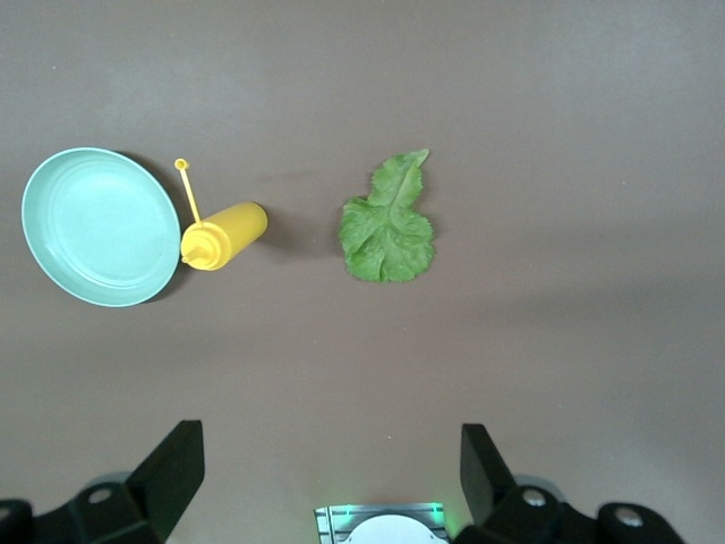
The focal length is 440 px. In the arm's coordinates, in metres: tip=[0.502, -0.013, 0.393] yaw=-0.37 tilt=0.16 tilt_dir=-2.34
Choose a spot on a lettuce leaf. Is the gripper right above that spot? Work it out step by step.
Lettuce leaf: at (389, 227)
Where the gripper would land: (372, 240)
Offset right in the picture ≈ 0.020 m
Offset up in the picture ≈ 0.016 m
Picture right, in the arm's axes = (cos(yaw), sin(yaw)) = (cos(-0.37), sin(-0.37)) = (0.932, -0.362)
Picture up, in the arm's axes = (-sin(yaw), cos(yaw)) = (0.362, 0.932)
Move = offset right · picture right + offset up · picture up = 0.020 · (0.932, -0.362) + 0.016 · (0.362, 0.932) = (0.024, 0.008) m
Target = tip + move = (0.502, -0.013) + (0.024, 0.008) = (0.526, -0.005) m
Length of the move = √(0.024² + 0.008²) = 0.025 m
Lined up (within 0.02 m)? 0.025 ≥ 0.02, so no
